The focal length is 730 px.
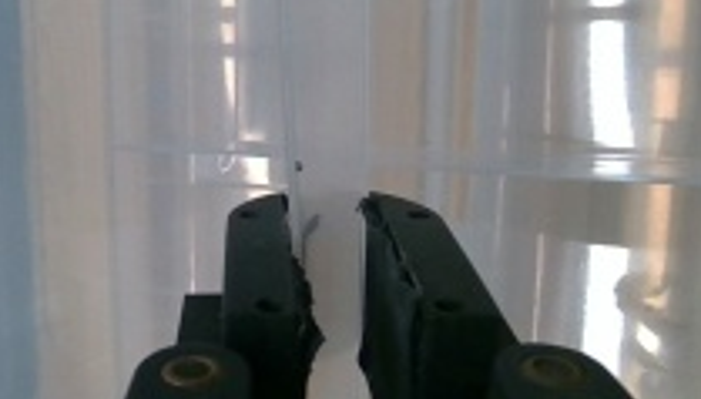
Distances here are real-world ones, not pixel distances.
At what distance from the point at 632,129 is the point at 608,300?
0.058 meters

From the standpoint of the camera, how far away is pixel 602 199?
10.24 inches

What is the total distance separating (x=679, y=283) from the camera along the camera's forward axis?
0.838 feet

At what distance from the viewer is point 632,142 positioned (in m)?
0.257

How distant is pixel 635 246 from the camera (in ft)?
0.847

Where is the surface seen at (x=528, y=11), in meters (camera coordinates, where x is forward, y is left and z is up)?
(0.265, -0.060, 0.065)

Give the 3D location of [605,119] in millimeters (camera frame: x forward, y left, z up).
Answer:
(260, -85, 27)

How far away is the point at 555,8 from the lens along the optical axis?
0.861 ft

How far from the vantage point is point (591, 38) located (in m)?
0.259

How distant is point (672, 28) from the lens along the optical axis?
0.248 meters

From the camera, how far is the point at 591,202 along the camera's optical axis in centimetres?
26.1

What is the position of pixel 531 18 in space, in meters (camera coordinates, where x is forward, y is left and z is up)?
(0.265, -0.062, 0.063)

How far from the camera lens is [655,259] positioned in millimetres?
257
